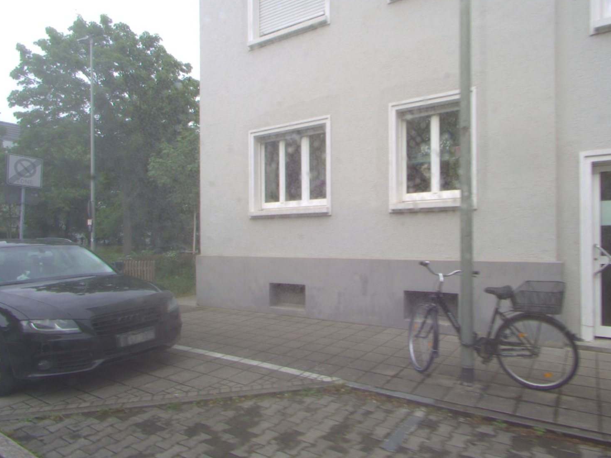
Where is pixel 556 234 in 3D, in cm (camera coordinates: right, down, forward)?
(315, 7, 483)

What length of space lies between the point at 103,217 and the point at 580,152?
32.5 m

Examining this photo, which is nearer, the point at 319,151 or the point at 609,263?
the point at 609,263

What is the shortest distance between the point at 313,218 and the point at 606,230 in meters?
4.26

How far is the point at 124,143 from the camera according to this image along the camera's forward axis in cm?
2429

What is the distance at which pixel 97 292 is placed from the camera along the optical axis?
4477 mm

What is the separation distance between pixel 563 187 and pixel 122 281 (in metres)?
5.54

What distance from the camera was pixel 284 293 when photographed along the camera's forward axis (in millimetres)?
7570

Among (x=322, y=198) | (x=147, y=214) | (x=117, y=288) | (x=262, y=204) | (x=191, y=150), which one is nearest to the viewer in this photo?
(x=117, y=288)

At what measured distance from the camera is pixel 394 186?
6.13 meters

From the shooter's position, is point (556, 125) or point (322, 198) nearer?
point (556, 125)

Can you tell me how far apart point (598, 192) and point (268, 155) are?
572 centimetres

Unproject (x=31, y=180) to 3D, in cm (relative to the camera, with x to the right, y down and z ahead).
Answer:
(-562, -96, 898)

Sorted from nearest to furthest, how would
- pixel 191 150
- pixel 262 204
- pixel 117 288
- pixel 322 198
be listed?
pixel 117 288
pixel 322 198
pixel 262 204
pixel 191 150

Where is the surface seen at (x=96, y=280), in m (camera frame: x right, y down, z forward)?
(-2.35, 0.57, 4.82)

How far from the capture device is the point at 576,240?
4.78 m

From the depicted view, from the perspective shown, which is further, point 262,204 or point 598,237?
point 262,204

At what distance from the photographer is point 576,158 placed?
4.80m

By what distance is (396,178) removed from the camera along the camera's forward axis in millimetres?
6120

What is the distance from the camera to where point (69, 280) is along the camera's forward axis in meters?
4.90

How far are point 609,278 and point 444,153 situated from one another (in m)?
2.79

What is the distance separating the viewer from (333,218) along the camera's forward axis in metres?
6.78

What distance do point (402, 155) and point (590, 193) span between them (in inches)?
103
